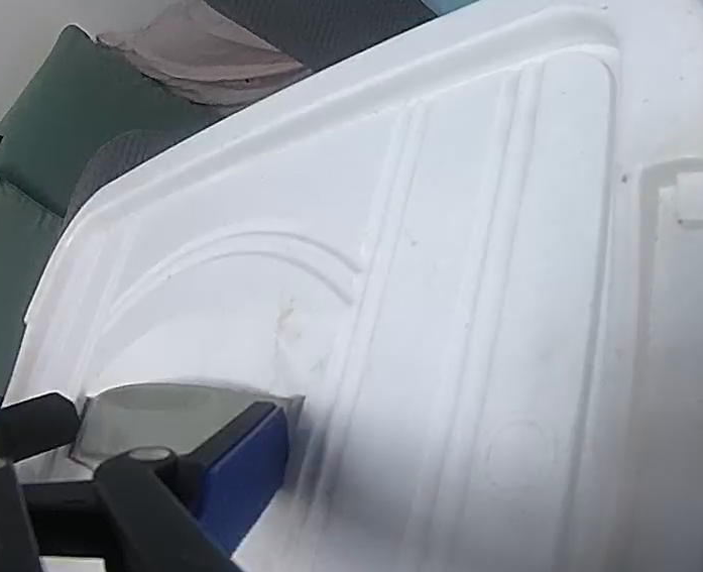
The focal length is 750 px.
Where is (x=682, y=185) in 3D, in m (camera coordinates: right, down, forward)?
(0.056, -0.017, 0.118)

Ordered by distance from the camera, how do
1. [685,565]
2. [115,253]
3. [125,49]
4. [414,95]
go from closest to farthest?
[685,565] < [414,95] < [115,253] < [125,49]

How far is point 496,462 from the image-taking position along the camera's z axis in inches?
4.84

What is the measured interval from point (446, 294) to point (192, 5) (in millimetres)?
1494

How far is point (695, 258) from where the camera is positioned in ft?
0.364

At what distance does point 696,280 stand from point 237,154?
6.18 inches

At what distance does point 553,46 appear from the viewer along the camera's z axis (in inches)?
6.24

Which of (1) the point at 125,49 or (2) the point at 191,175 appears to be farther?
(1) the point at 125,49

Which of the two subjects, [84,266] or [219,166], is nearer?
[219,166]

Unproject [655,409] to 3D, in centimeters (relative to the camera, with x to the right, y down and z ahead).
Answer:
(4.5, 1.9, 10.6)

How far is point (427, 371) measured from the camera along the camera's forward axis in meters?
0.143

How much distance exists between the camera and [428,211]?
16.3cm

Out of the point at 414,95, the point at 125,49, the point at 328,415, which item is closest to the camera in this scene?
the point at 328,415

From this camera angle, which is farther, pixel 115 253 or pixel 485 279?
pixel 115 253

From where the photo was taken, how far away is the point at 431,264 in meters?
0.155

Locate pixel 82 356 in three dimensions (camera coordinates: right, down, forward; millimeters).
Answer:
(-98, 26, 259)

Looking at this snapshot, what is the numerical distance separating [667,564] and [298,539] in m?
0.078

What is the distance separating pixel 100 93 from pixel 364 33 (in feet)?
2.634

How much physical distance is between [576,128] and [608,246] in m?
0.031

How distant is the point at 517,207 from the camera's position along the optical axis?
14.5cm

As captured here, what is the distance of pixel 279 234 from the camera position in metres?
0.199

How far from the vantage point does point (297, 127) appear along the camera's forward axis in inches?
8.33

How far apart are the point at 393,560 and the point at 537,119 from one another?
0.093 meters
